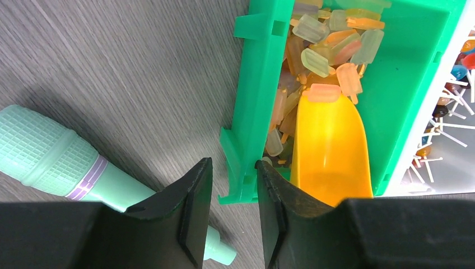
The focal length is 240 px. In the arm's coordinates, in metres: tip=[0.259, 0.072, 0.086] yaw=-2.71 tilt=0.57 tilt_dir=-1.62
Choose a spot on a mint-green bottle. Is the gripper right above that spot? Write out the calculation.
Mint-green bottle: pixel (56, 159)
Going straight down, the gripper lands at: (210, 127)
Gap right in the image: about -0.109 m
Gap up in the image: about 0.001 m
Image right, in the arm's axes = (cos(yaw), sin(yaw)) = (cos(-2.71), sin(-2.71)) = (-0.908, -0.418)
Image up, in the arm's axes = (-sin(yaw), cos(yaw)) = (0.418, -0.908)
Move = gap right * image right + gap up * image up = -0.109 * (-0.908, -0.418) + 0.001 * (0.418, -0.908) = (0.099, 0.045) m
Target = tip + move = (0.259, 0.072) + (0.099, 0.045) = (0.358, 0.117) m
Distance to move = sqrt(0.099^2 + 0.045^2) = 0.109 m
Lined up (within 0.02 m)? 0.109 >= 0.02, so no
